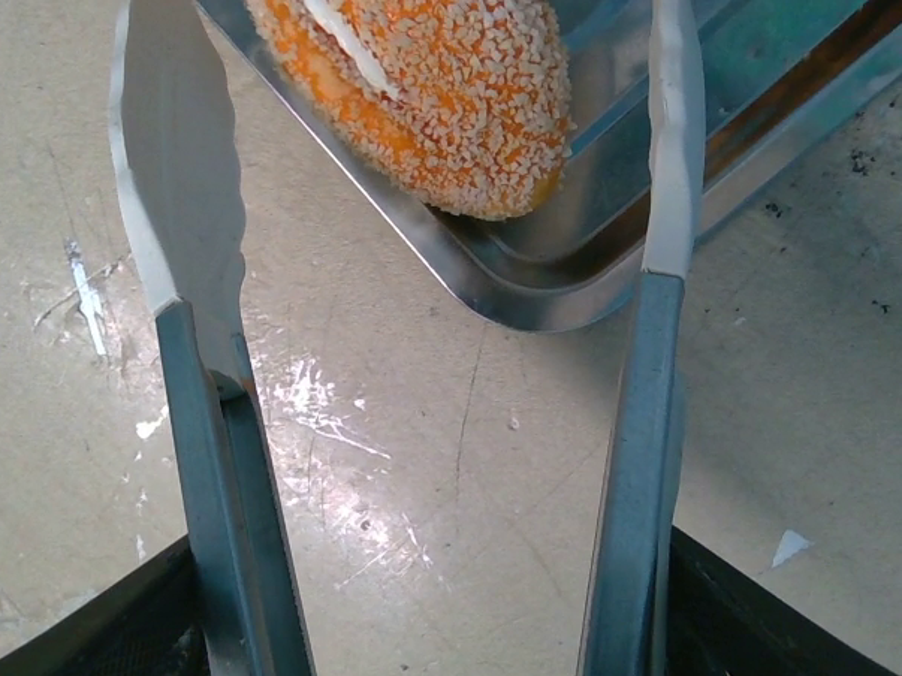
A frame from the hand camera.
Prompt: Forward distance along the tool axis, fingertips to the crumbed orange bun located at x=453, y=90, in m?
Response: ~0.070 metres

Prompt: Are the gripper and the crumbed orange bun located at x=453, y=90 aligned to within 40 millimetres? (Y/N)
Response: N

